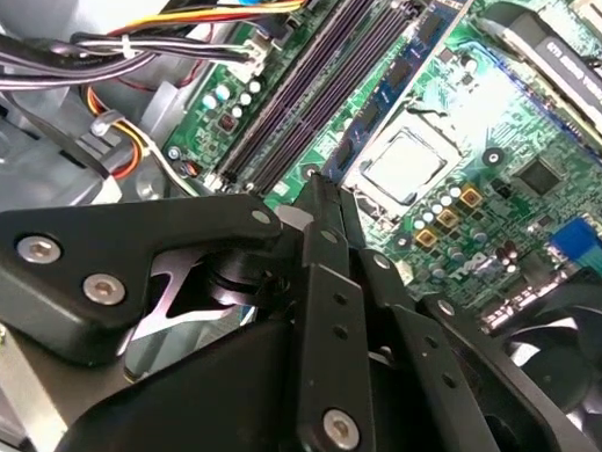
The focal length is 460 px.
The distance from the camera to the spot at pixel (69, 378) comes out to 0.068 metres.
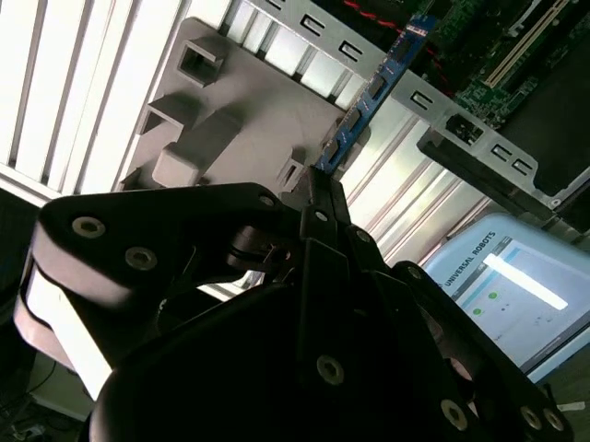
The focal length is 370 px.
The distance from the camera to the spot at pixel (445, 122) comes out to 0.191 metres.
